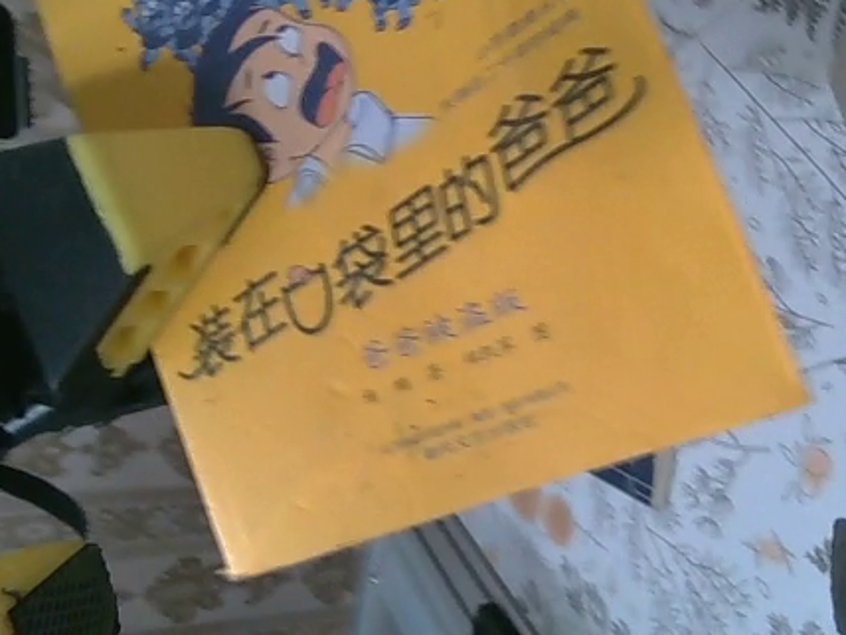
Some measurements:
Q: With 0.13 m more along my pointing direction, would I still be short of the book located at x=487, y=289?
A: no
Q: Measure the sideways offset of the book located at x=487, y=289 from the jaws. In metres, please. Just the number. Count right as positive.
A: 0.003
